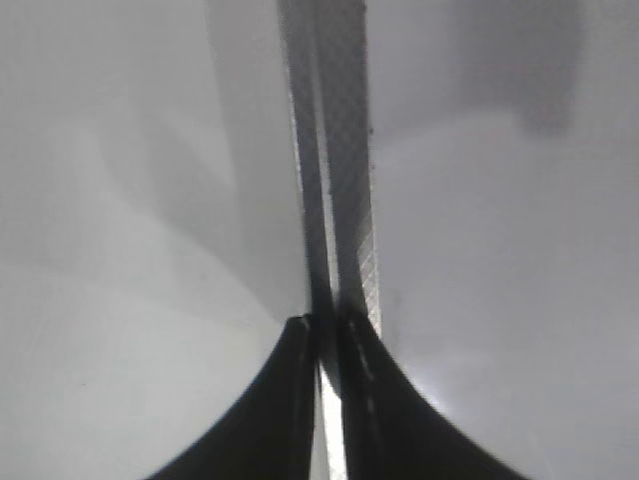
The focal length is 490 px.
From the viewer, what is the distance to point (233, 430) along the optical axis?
0.238ft

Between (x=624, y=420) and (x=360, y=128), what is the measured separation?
0.111m

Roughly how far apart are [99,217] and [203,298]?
31 mm

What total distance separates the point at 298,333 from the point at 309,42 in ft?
0.199

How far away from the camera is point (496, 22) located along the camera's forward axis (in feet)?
0.327

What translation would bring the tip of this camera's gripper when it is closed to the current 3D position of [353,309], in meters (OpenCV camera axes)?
(0.006, -0.014, 0.001)

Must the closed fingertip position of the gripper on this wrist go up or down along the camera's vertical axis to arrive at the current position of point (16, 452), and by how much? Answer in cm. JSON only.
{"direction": "down", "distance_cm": 2.8}

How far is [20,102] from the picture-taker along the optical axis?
4.20 inches

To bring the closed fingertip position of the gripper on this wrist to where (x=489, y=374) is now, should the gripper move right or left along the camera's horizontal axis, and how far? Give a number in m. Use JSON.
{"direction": "right", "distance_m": 0.042}

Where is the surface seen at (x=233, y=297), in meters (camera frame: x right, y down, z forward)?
(-0.022, 0.018, 0.123)

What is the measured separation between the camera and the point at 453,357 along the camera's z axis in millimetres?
128

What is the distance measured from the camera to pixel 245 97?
0.105 m

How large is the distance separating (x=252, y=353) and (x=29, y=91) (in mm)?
80

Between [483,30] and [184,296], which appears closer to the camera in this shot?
[483,30]

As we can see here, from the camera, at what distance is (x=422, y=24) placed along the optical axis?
0.099 meters

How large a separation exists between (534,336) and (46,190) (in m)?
0.124

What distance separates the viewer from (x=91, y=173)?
0.112 m

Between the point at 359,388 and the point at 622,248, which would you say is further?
the point at 622,248

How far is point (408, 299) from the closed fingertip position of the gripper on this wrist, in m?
0.026

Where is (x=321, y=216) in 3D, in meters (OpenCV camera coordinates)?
(0.001, -0.002, 0.113)

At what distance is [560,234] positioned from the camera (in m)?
0.117

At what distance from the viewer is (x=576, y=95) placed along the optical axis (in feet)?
0.346

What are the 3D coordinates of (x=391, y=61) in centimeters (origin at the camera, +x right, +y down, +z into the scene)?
(1.5, -3.3, 10.2)

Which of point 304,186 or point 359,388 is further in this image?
point 304,186

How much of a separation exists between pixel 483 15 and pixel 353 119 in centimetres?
3.3
